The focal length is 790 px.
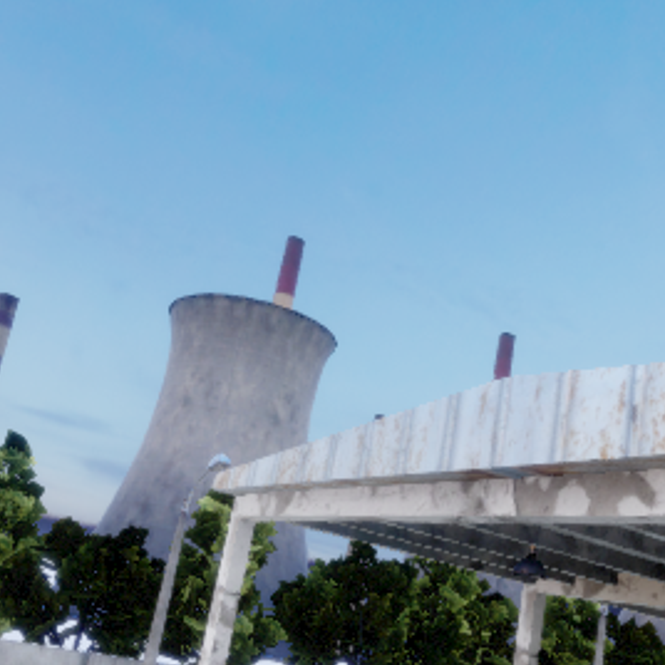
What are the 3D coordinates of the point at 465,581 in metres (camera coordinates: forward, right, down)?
(35.14, 5.93, 11.43)

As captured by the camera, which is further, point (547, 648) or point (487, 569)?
point (547, 648)

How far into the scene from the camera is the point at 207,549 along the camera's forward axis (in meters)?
30.5

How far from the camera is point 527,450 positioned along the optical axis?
24.7 feet

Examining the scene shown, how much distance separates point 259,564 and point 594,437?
26.0 metres

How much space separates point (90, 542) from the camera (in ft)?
89.4

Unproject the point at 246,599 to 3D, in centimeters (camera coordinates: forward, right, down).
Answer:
(2919, -327, 1026)

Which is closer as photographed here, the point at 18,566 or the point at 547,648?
the point at 18,566

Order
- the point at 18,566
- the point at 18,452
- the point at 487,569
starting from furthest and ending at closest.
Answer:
the point at 18,452
the point at 18,566
the point at 487,569

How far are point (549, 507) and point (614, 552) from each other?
256 inches

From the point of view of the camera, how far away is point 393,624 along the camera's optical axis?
3272cm

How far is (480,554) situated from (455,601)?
22.2 meters

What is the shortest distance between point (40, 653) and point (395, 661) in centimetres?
1535

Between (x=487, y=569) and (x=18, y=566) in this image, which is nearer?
(x=487, y=569)

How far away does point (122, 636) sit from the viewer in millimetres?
26220

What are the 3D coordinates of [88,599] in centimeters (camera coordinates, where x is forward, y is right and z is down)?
(2697, -864, 955)

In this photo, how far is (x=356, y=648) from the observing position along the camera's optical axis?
30.6 metres

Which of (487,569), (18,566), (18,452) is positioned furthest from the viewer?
(18,452)

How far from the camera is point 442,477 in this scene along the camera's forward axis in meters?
8.80

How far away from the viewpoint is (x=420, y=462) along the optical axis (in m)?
8.87

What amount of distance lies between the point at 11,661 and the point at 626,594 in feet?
58.1

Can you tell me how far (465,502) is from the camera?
28.3ft

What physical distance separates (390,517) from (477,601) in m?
27.2
